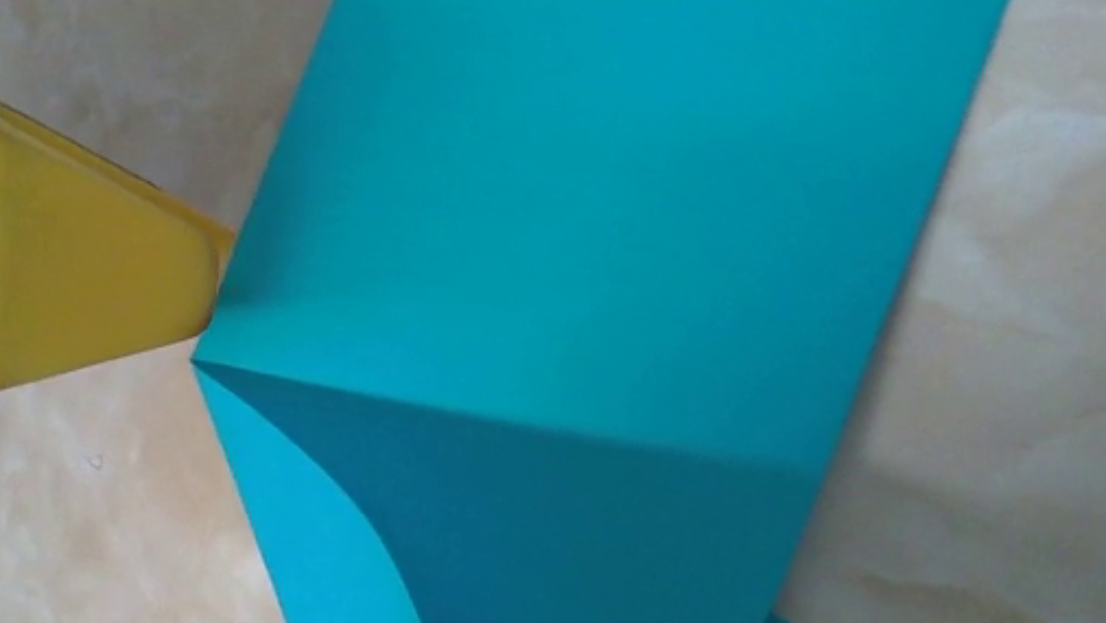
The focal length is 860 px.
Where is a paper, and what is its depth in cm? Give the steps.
Pixel: (580, 239)
Edge pixels: (262, 190), (850, 400)
Size in pixels = √((850 − 262)² + (400 − 190)²) = 624 px
Physical size ≈ 9.8 cm
Distance = focal length × physical size / size in pixels = 860 × 9.8 / 624 = 13.5 cm
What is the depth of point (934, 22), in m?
0.121
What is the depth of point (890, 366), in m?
0.121
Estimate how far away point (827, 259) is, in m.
0.123
